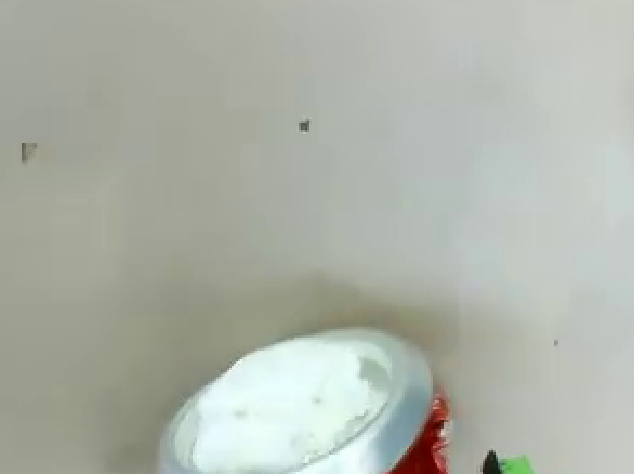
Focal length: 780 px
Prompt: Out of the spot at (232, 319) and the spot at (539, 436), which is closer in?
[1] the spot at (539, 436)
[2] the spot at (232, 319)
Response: 2

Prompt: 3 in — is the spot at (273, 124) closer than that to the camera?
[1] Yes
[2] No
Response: 2

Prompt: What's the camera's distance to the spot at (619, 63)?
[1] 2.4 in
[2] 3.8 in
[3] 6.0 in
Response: 3

